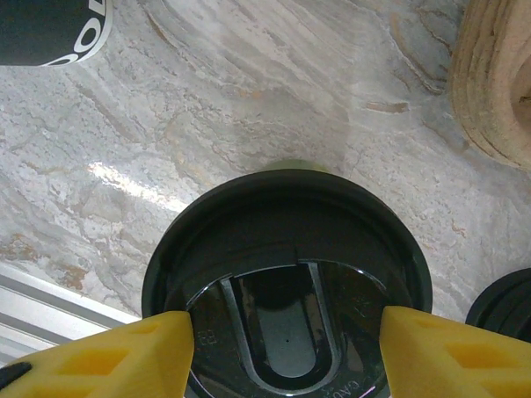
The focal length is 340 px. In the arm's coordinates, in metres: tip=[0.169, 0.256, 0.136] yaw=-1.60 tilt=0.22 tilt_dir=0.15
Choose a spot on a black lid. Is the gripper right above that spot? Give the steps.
Black lid: pixel (286, 263)
Spot straight below the gripper: (286, 325)
Error right in the picture ≈ 0.001 m
Error up in the picture ≈ 0.021 m
Picture right, in the arm's axes = (cos(yaw), sin(yaw)) = (cos(-1.60), sin(-1.60)) = (-0.029, -1.000)
Picture up, in the arm's axes = (-sin(yaw), cos(yaw)) = (1.000, -0.029)
Move = error right × picture right + error up × picture up = 0.001 × (-0.029, -1.000) + 0.021 × (1.000, -0.029) = (0.021, -0.002) m
Goal = tip + move = (0.169, 0.256) + (0.021, -0.002) = (0.190, 0.254) m
Length of the move = √(0.021² + (-0.002)²) = 0.021 m
Lined up (within 0.02 m)? 0.021 ≥ 0.02, so no
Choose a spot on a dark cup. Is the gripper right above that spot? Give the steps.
Dark cup: pixel (54, 24)
Spot straight below the gripper: (286, 325)
Error right in the picture ≈ -0.097 m
Error up in the picture ≈ 0.096 m
Picture right, in the arm's axes = (cos(yaw), sin(yaw)) = (cos(-1.60), sin(-1.60)) = (-0.029, -1.000)
Picture up, in the arm's axes = (-sin(yaw), cos(yaw)) = (1.000, -0.029)
Move = error right × picture right + error up × picture up = -0.097 × (-0.029, -1.000) + 0.096 × (1.000, -0.029) = (0.099, 0.094) m
Goal = tip + move = (0.169, 0.256) + (0.099, 0.094) = (0.268, 0.350) m
Length of the move = √(0.099² + 0.094²) = 0.137 m
Lined up (within 0.02 m)? 0.137 ≥ 0.02, so no
